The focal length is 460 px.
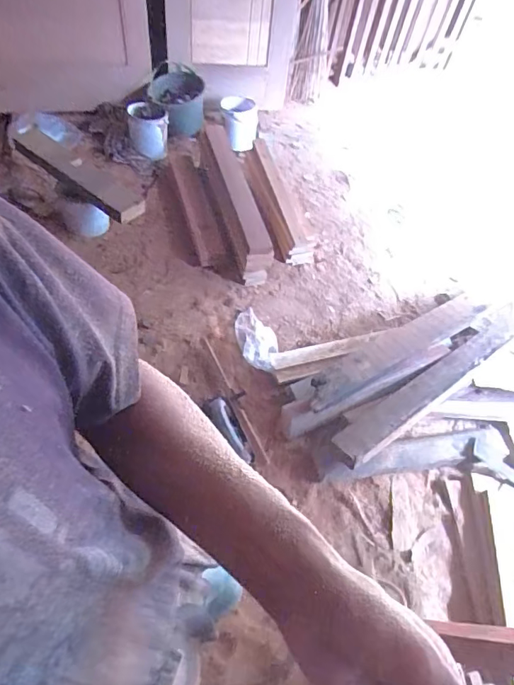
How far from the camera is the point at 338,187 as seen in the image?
88.00 inches

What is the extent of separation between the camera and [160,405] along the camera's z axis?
14.74 inches

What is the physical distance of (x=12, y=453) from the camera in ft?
0.68

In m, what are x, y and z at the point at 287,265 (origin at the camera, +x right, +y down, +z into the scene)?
(0.123, -0.313, 1.888)

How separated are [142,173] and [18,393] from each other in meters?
1.88

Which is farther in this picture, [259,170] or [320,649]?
[259,170]

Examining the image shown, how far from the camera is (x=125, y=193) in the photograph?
1.60 m

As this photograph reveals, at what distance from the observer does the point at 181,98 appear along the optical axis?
198.1 cm

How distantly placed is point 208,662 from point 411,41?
2.48 meters

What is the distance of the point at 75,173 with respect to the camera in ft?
5.16

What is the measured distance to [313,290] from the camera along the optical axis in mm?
1839

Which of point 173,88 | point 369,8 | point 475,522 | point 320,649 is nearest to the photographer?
point 320,649

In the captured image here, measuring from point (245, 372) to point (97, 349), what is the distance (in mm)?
1238

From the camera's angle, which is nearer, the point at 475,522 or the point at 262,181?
the point at 475,522

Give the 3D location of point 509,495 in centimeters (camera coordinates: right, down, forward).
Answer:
(76.9, 46.7, 141.2)

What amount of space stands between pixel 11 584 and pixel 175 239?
5.616 feet

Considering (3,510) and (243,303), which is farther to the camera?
(243,303)

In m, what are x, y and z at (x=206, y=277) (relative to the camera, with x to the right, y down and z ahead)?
(-0.194, -0.250, 1.773)

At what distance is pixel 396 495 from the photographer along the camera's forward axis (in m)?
1.39

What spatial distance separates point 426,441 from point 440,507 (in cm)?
19.8

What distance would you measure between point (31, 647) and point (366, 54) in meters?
2.62

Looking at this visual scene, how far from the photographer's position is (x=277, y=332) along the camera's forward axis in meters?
1.74

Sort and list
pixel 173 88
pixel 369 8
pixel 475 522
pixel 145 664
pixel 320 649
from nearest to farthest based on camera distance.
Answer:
pixel 320 649
pixel 145 664
pixel 475 522
pixel 369 8
pixel 173 88
